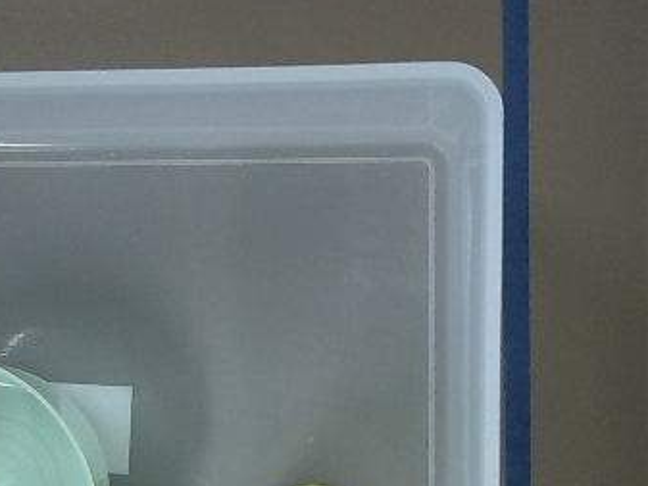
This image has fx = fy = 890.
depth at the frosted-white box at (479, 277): 25 cm.
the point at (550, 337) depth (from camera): 34 cm.
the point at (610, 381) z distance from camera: 34 cm.
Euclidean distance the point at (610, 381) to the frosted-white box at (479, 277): 12 cm.
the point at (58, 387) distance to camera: 36 cm.
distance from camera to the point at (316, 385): 35 cm.
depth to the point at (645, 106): 34 cm.
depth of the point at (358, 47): 35 cm.
